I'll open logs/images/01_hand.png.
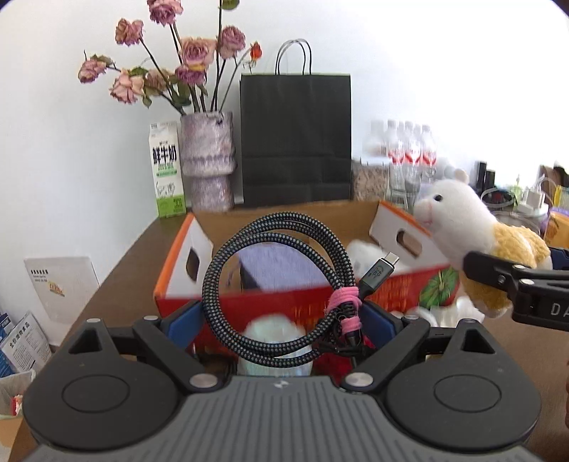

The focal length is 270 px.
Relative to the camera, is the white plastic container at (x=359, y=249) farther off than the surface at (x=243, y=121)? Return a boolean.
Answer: False
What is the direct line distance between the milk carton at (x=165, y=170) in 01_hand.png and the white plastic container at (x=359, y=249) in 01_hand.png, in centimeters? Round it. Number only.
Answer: 49
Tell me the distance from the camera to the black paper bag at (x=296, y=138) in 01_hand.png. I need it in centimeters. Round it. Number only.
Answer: 57
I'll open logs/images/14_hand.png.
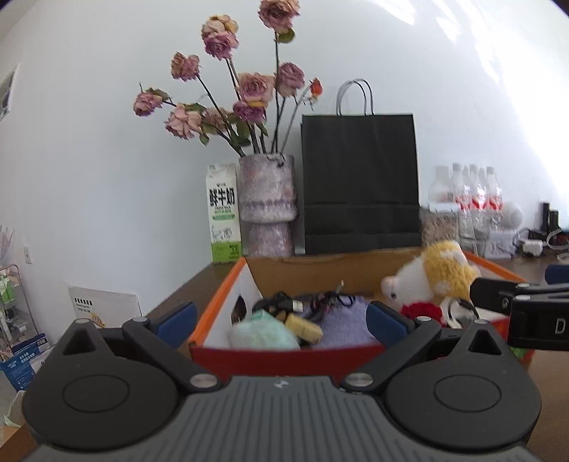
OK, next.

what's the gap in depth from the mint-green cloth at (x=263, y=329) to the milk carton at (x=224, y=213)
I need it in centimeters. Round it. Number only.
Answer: 40
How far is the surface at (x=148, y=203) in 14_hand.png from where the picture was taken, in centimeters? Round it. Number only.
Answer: 72
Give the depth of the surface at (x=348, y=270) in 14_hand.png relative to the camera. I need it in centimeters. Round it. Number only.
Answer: 38
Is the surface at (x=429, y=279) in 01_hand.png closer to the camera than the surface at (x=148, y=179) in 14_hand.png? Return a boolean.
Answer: True
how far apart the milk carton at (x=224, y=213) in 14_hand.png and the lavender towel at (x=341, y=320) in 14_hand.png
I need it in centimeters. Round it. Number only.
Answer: 42
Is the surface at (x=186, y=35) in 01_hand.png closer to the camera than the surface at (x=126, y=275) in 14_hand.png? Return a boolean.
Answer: True
